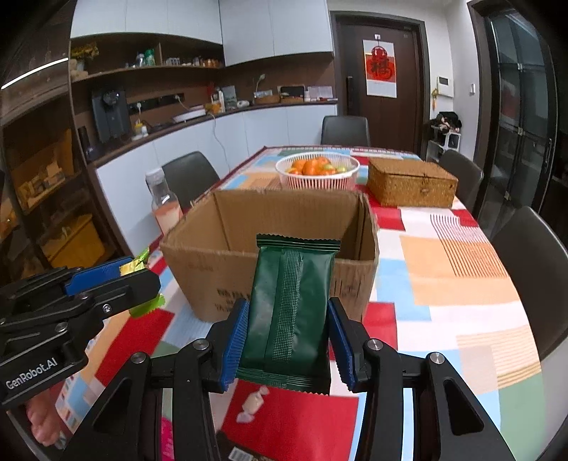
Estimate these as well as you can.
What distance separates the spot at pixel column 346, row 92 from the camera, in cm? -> 181.4cm
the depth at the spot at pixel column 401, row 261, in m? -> 0.368m
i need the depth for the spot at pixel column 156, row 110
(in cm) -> 123.6cm
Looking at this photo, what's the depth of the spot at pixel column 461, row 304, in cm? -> 26.9cm
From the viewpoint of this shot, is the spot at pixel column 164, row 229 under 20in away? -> yes
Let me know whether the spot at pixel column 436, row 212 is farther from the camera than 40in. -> no
